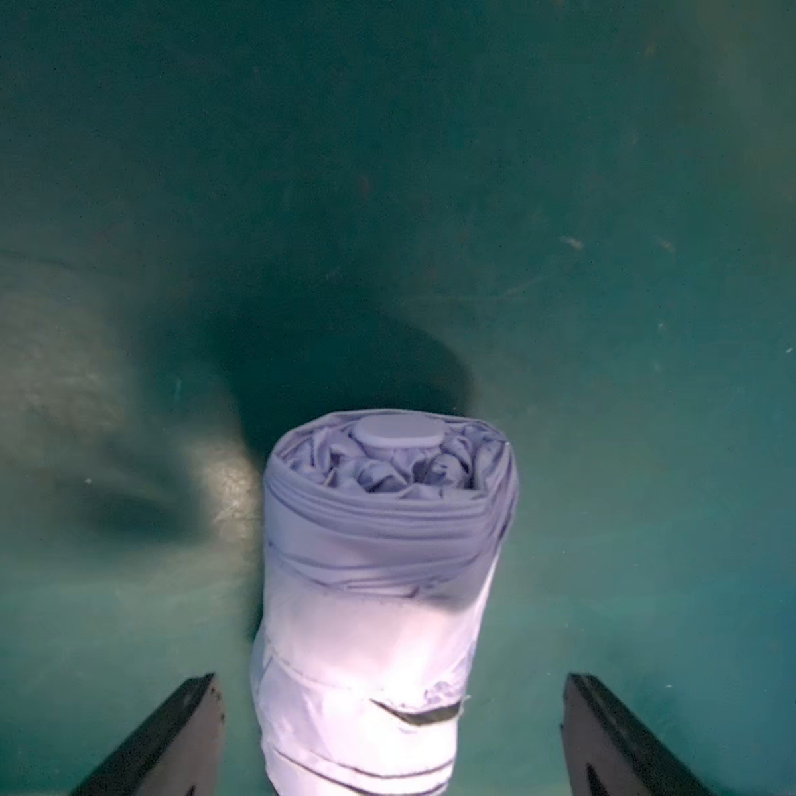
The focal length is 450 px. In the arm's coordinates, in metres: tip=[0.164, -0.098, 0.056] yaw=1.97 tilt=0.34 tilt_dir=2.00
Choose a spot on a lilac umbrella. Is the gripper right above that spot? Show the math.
Lilac umbrella: at (377, 586)
Going straight down, the gripper lands at: (388, 657)
Offset right in the image ≈ -0.001 m
Offset up in the image ≈ 0.018 m
Image right, in the arm's axes = (cos(yaw), sin(yaw)) = (cos(1.97), sin(1.97)) = (-0.389, 0.921)
Image up, in the arm's axes = (-sin(yaw), cos(yaw)) = (-0.921, -0.389)
Move = offset right * image right + offset up * image up = -0.001 * (-0.389, 0.921) + 0.018 * (-0.921, -0.389) = (-0.016, -0.008) m
New position = tip + move = (0.164, -0.098) + (-0.016, -0.008) = (0.148, -0.106) m
Distance to move = sqrt((-0.016)^2 + (-0.008)^2) = 0.018 m
Lined up (within 0.02 m)? 0.018 < 0.02, so yes
